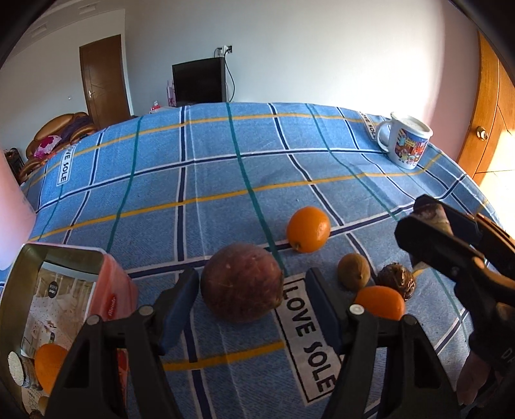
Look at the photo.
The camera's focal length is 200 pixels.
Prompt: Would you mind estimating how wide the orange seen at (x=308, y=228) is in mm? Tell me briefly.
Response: My estimate is 35 mm.

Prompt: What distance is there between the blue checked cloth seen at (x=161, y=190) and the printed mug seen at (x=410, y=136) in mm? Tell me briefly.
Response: The distance is about 421 mm.

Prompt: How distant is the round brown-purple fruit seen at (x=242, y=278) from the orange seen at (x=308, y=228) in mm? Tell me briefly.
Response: About 74 mm.

